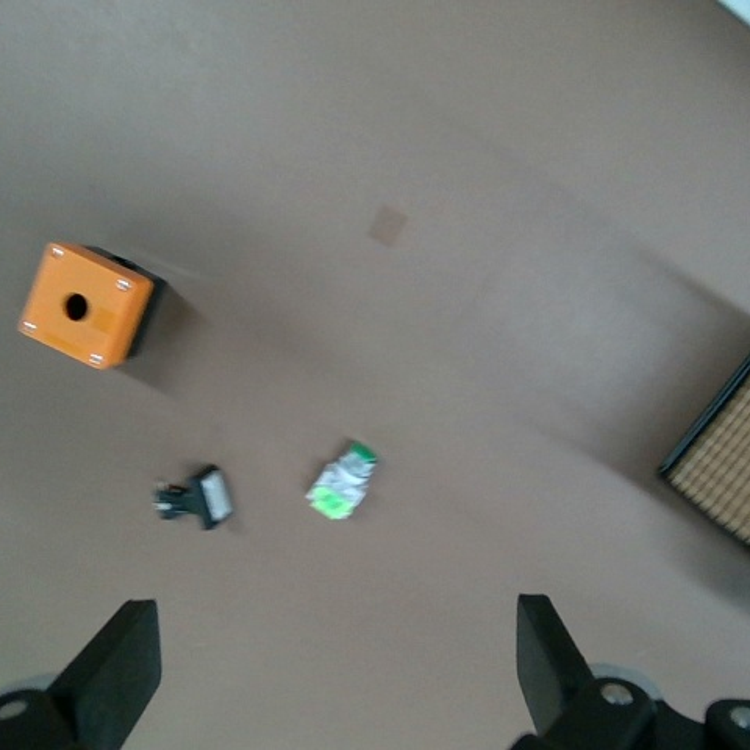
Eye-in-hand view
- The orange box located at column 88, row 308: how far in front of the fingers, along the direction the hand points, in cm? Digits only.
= 31.9
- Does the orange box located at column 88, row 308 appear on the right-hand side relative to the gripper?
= No
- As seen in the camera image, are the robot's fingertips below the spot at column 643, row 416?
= Yes
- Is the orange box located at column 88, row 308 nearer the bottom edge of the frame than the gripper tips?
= No
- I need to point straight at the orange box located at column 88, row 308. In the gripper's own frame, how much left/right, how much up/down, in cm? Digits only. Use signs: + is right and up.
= (-22.0, 9.2)
